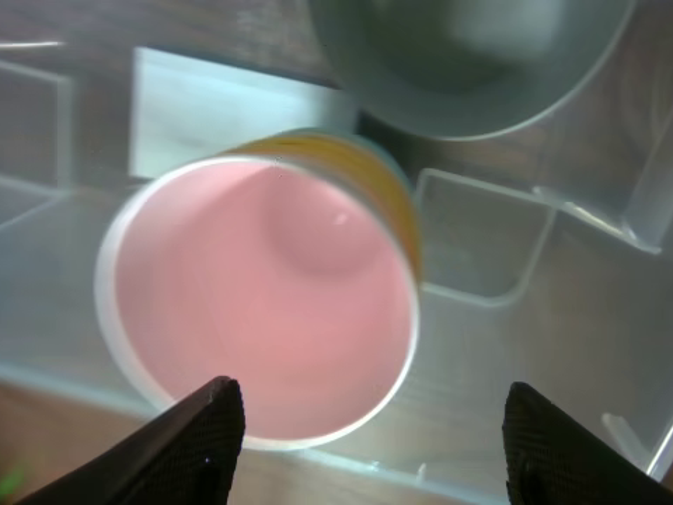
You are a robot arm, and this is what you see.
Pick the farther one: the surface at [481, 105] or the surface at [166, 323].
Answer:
The surface at [481, 105].
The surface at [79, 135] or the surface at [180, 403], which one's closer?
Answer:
The surface at [180, 403].
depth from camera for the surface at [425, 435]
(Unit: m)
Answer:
~0.312 m.
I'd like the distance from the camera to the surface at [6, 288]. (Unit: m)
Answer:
~0.321 m.
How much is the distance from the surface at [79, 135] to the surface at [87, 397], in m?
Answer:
~0.193 m.
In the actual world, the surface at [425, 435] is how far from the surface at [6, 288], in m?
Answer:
~0.303 m.
